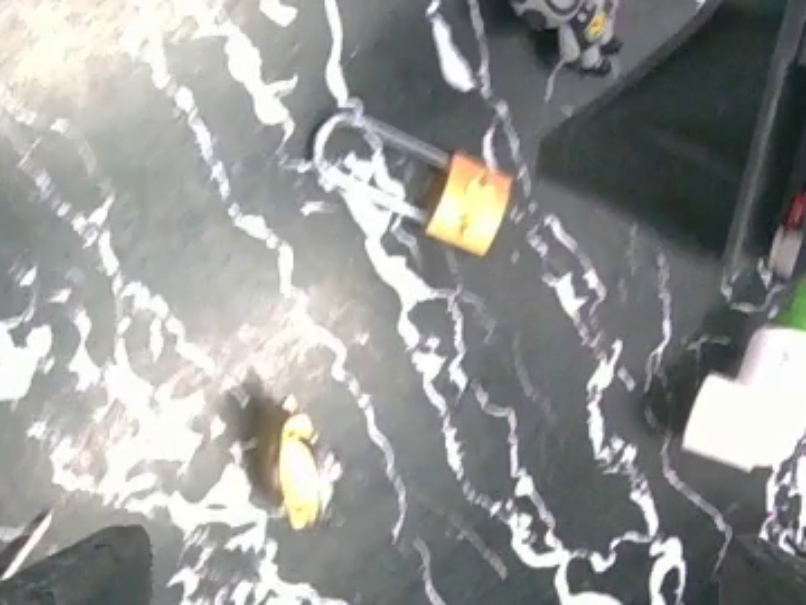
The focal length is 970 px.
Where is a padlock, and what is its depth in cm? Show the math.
Position in the image: (473, 198)
Edges: (320, 130), (500, 220)
Span in the image = √((500 − 320)² + (220 − 130)²) = 201 px
Physical span ≈ 7.1 cm
Depth = focal length × physical span / span in the image = 970 × 7.1 / 201 = 34.3 cm
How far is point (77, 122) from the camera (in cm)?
29.1
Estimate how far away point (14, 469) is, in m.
0.307
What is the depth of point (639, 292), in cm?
40.3
